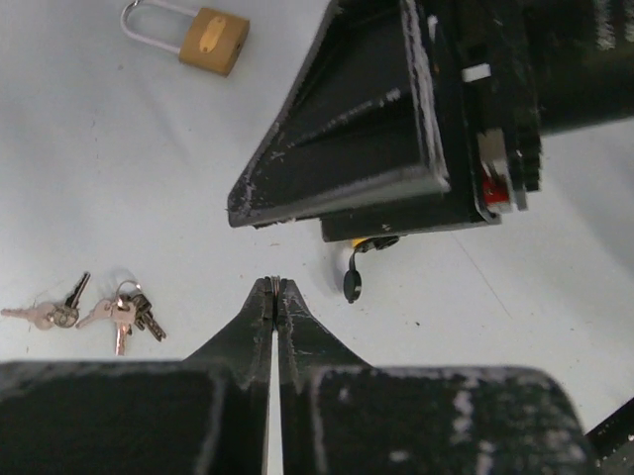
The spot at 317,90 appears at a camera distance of 140 millimetres.
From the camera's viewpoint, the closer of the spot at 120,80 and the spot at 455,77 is the spot at 455,77.
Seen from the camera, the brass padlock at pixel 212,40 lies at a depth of 357 millimetres.
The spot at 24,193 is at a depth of 332 millimetres.
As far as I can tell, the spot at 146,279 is 324 millimetres from the camera.
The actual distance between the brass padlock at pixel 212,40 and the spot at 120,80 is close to 89 millimetres.
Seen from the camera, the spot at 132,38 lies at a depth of 372 millimetres.
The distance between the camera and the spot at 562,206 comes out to 363 millimetres.
